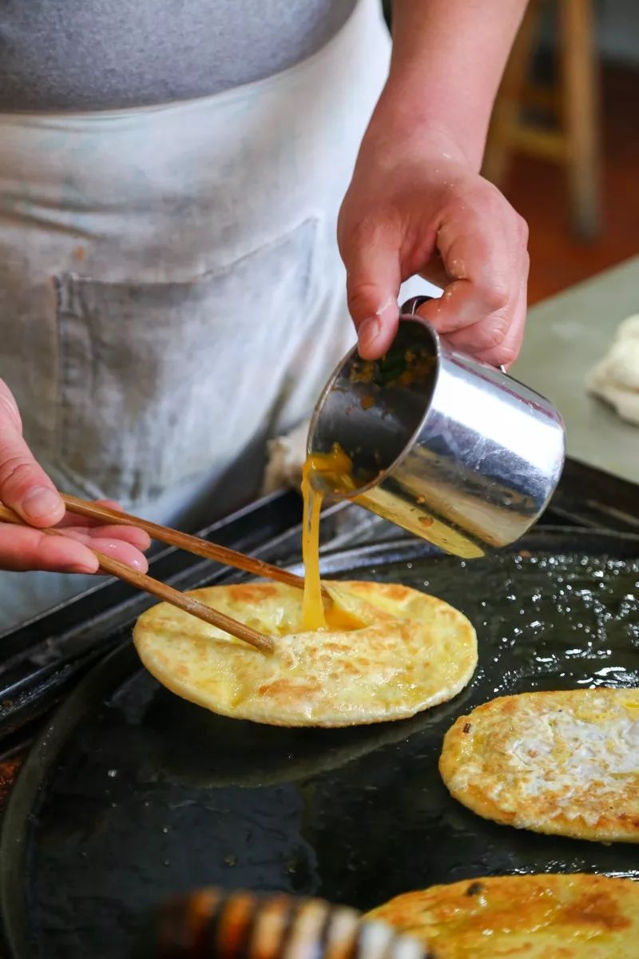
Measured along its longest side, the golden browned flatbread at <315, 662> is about 17 cm.
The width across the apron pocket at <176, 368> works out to 20 cm.
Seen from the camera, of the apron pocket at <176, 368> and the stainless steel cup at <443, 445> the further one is the apron pocket.
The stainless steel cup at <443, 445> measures 8 cm across.
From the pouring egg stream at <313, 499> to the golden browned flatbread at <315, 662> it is 9 cm.
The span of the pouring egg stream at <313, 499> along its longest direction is 8 cm.
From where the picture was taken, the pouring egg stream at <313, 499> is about 81 cm away.
